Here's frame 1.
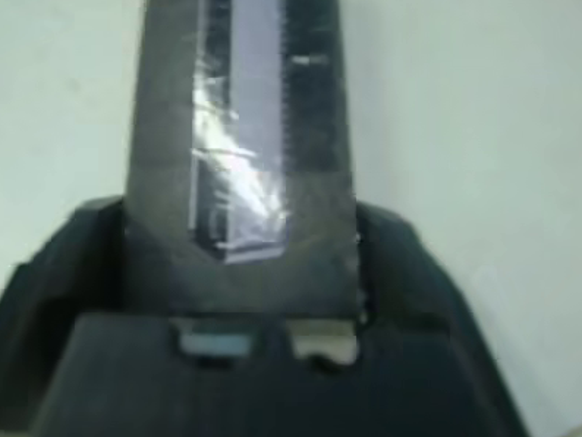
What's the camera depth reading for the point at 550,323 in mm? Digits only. 112
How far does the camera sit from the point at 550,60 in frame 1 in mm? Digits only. 139
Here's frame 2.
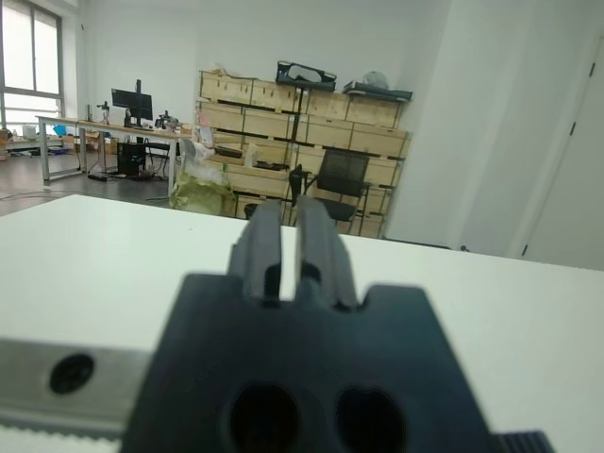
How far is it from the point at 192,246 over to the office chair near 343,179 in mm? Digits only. 2210
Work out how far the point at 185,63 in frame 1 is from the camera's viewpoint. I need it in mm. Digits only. 103
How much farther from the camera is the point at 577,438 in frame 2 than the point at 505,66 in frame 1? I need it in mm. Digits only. 80
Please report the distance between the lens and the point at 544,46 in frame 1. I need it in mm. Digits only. 140
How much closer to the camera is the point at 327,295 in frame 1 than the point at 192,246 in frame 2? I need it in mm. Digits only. 391
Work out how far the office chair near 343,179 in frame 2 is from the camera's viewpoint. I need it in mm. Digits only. 2532
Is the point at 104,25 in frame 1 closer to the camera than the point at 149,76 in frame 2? yes
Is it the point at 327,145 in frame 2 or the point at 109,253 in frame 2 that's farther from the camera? point at 327,145 in frame 2
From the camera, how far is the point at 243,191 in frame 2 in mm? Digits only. 2797
